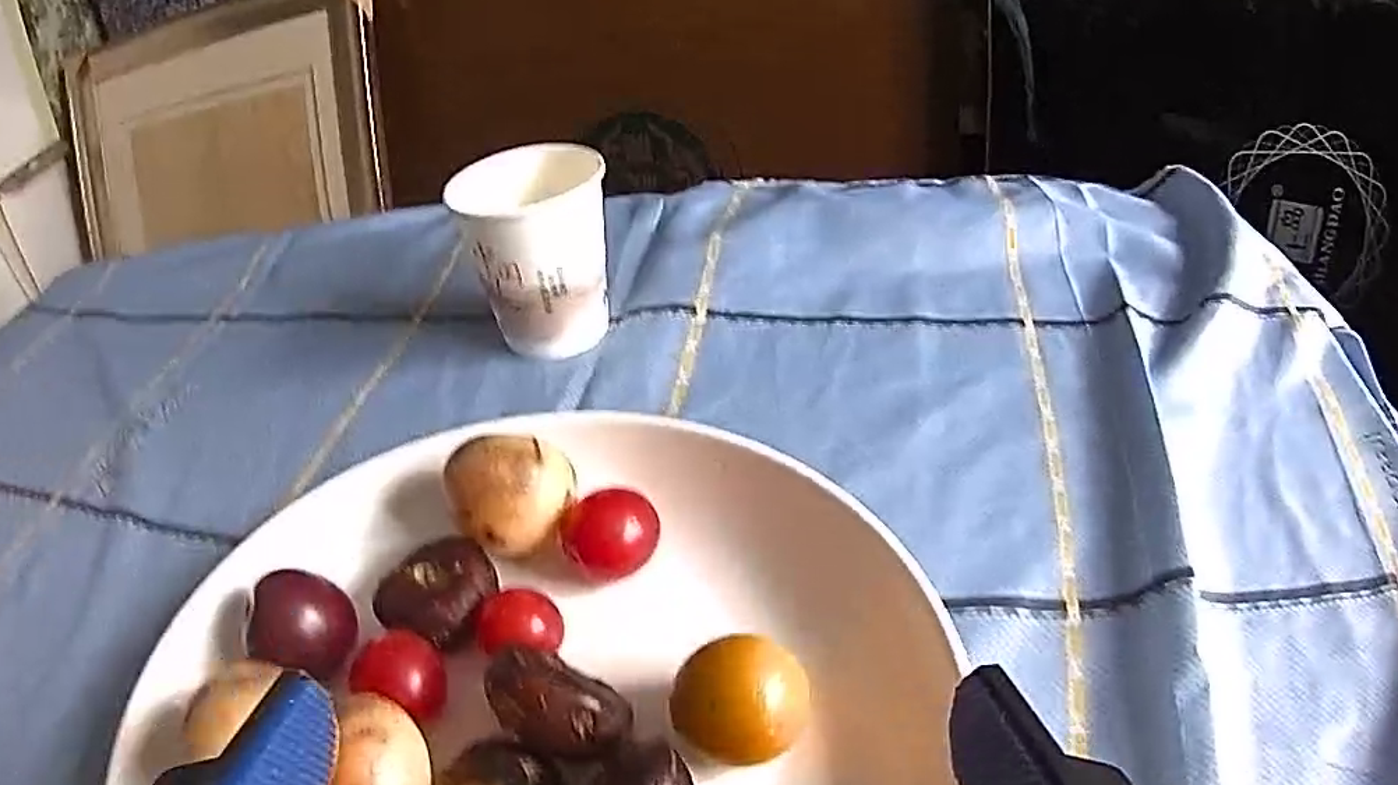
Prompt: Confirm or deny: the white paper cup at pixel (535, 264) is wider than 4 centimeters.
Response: Yes.

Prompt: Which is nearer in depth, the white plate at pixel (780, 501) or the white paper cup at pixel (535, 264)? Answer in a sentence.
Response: Of the white plate at pixel (780, 501) and the white paper cup at pixel (535, 264), the camera is closer to the white plate.

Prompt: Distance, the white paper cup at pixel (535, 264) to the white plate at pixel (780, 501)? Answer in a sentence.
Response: The estimated distance from the white plate at pixel (780, 501) to the white paper cup at pixel (535, 264) is 161 millimeters.

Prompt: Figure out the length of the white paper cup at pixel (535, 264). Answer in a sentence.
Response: The physical length of the white paper cup at pixel (535, 264) comes to roughly 104 millimeters.

